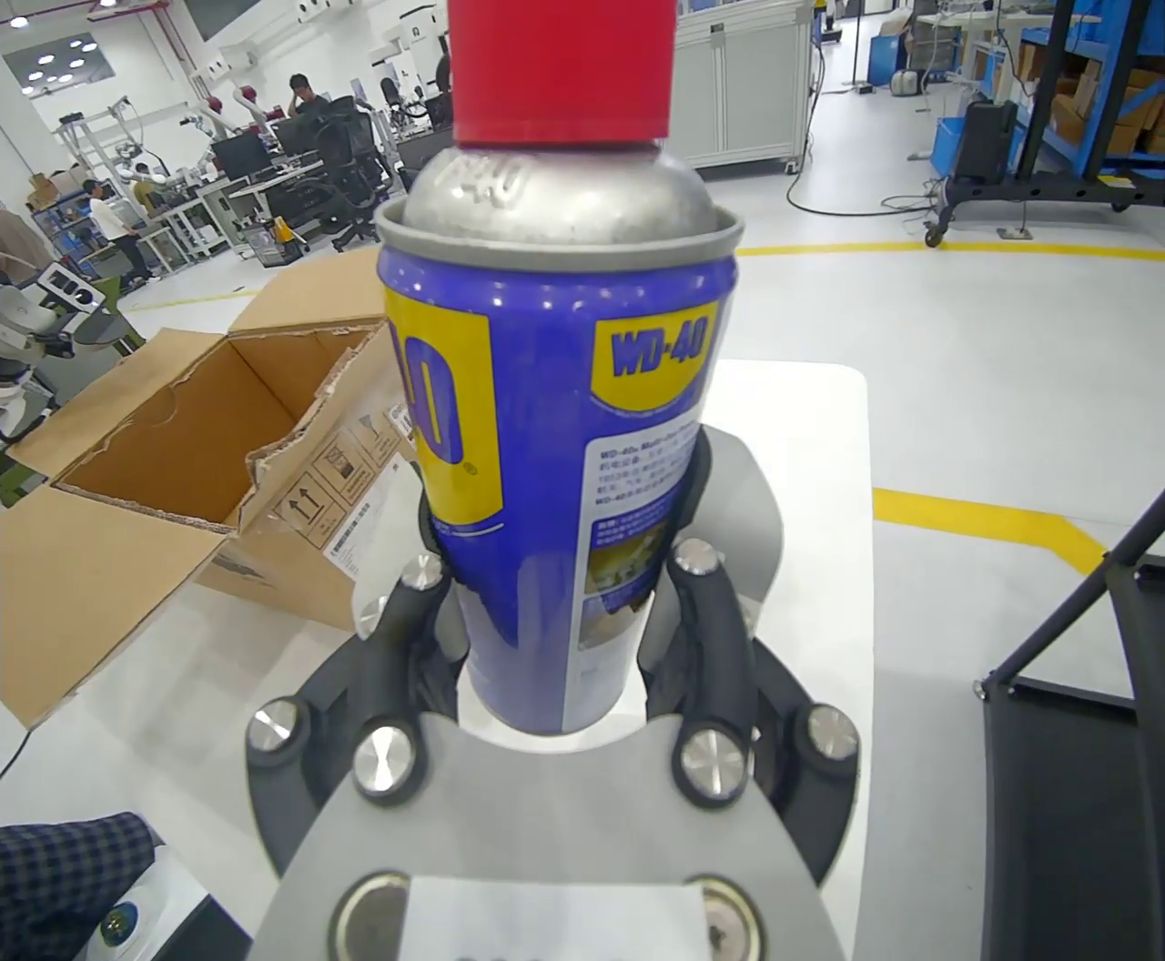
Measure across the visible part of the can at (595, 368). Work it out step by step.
Real span ≈ 5.5 cm
Edges: (400, 368), (714, 368)
Span in the image = 714 - 400 = 314 px
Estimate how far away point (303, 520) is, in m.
0.278
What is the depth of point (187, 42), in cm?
498.1
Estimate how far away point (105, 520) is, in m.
0.288
